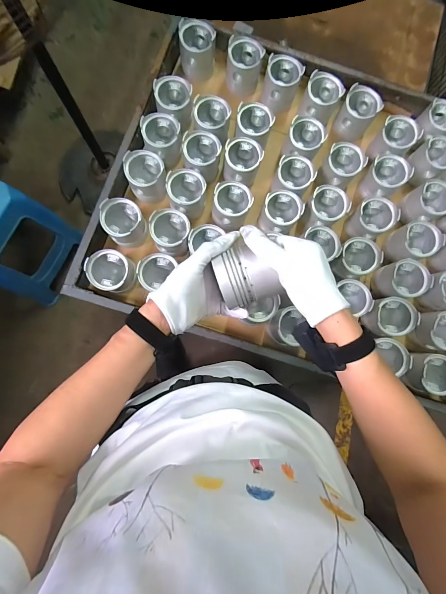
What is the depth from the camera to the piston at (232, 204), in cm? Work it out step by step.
Edges: (230, 182), (230, 231)
Real size across the line of sight ≈ 11.4 cm
Apparent size = 231 − 182 = 49 px
Focal length ≈ 300 px
Distance = focal length × real size ÷ apparent size = 300 × 11.4 ÷ 49 = 69.8 cm
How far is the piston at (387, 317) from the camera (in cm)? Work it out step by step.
Edges: (361, 318), (419, 318)
Real size across the line of sight ≈ 12.9 cm
Apparent size = 419 − 361 = 58 px
Distance = focal length × real size ÷ apparent size = 300 × 12.9 ÷ 58 = 66.7 cm
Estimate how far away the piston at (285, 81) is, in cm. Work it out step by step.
Edges: (294, 58), (273, 113)
Real size across the line of sight ≈ 14.7 cm
Apparent size = √((294 − 273)² + (113 − 58)²) = 59 px
Distance = focal length × real size ÷ apparent size = 300 × 14.7 ÷ 59 = 74.7 cm
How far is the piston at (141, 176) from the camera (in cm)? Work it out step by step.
Edges: (145, 150), (145, 203)
Real size across the line of sight ≈ 12.2 cm
Apparent size = 203 − 150 = 53 px
Distance = focal length × real size ÷ apparent size = 300 × 12.2 ÷ 53 = 69.1 cm
